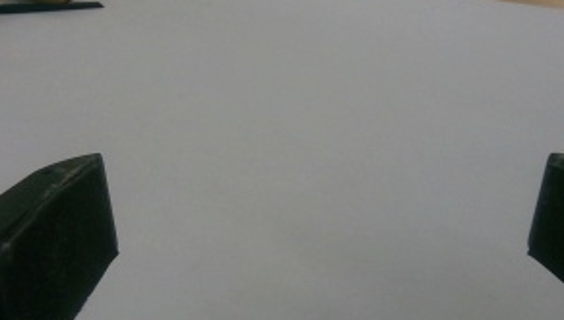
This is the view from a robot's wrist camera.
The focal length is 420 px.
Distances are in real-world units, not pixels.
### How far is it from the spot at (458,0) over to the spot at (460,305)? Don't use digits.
Three hundred twenty-three millimetres

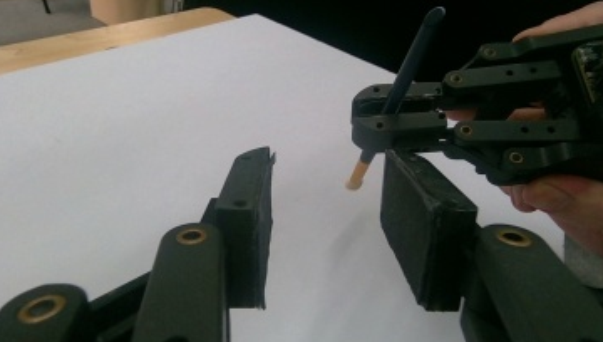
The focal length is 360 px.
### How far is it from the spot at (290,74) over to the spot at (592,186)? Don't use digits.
Three hundred sixty-two millimetres

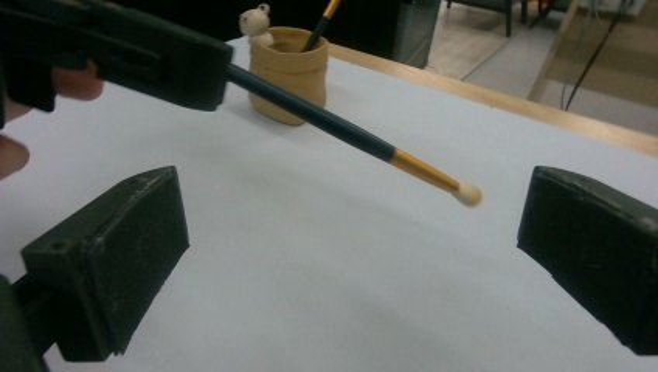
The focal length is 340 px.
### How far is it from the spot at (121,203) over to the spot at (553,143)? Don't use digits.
Three hundred ninety-eight millimetres

